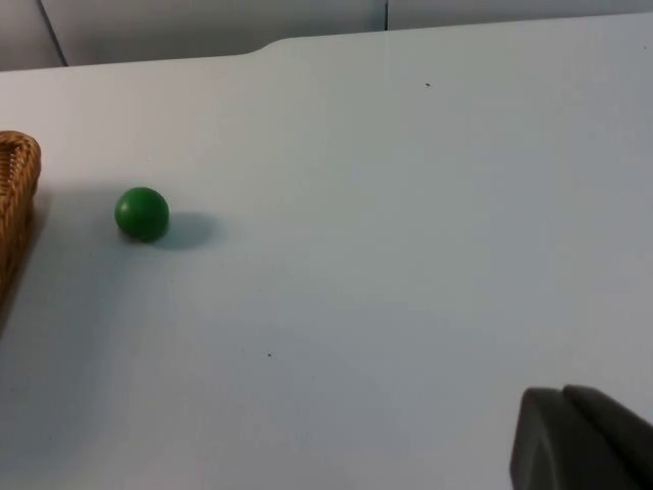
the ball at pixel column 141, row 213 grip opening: 42 mm
